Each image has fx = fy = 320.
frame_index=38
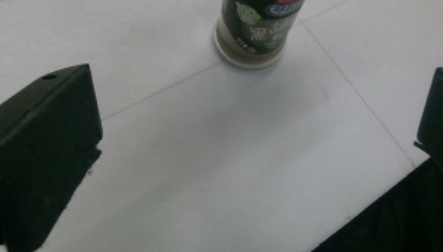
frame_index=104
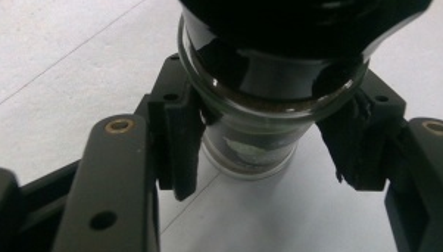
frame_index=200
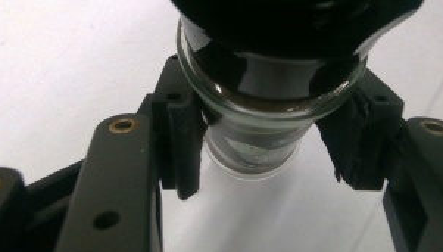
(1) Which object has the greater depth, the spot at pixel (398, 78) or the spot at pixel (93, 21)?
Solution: spot at pixel (93, 21)
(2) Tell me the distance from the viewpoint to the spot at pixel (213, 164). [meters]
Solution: 0.16
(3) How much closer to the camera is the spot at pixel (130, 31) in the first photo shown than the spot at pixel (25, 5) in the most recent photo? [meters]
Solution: 0.03
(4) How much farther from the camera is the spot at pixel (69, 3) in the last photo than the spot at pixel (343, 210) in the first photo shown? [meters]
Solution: 0.05
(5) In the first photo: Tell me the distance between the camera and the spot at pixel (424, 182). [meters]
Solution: 0.17
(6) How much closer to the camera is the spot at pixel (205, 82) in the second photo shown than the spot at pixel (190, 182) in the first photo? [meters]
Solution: 0.09
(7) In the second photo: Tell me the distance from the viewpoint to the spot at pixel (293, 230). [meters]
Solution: 0.13
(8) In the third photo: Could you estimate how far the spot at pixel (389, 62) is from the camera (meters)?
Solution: 0.18
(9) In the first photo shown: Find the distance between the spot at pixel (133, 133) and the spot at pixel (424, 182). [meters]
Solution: 0.16
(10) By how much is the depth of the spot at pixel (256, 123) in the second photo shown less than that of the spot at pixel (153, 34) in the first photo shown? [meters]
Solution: 0.12
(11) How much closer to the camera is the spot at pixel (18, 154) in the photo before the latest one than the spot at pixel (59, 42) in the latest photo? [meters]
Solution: 0.06
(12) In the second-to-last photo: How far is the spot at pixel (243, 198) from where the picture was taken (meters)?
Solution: 0.13
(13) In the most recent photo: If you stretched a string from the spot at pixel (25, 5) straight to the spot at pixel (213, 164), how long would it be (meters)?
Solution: 0.17
